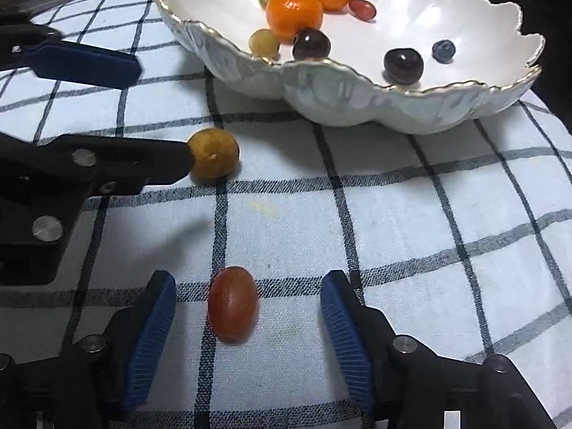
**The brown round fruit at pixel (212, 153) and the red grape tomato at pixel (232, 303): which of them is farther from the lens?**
The brown round fruit

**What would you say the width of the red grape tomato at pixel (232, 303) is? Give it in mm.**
19 mm

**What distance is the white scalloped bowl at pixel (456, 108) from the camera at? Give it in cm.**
12.9 cm

